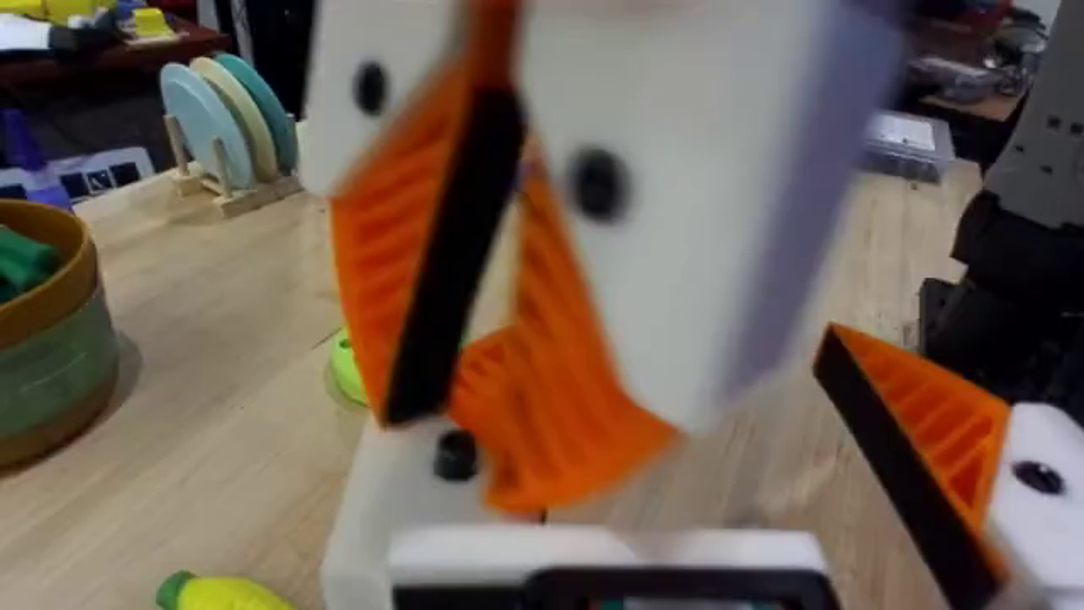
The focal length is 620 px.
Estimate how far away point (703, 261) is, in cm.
9.1
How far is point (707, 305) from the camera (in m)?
0.09
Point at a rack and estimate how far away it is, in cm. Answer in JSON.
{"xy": [258, 200], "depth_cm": 57.8}
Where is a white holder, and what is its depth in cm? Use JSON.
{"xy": [388, 519], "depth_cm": 14.2}
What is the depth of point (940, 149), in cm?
76.0
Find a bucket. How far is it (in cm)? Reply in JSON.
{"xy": [41, 331], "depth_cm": 30.4}
